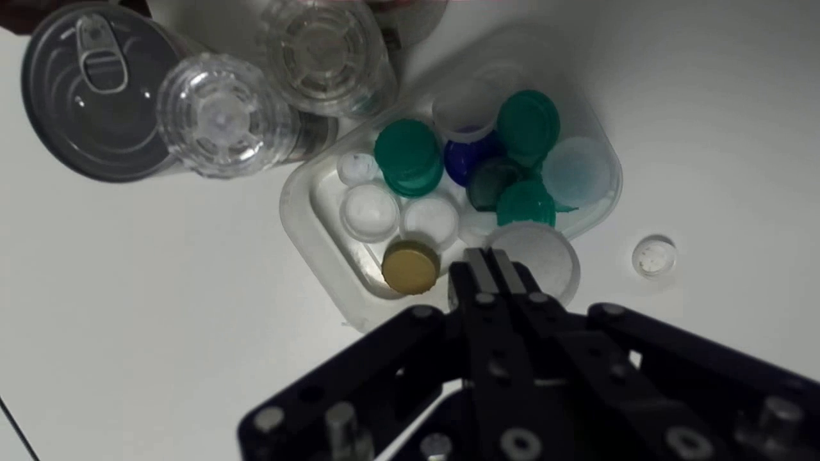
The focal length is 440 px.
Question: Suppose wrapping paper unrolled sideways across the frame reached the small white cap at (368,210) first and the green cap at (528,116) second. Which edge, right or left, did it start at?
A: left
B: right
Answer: A

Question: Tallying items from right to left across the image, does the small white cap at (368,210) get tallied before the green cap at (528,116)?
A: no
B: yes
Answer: A

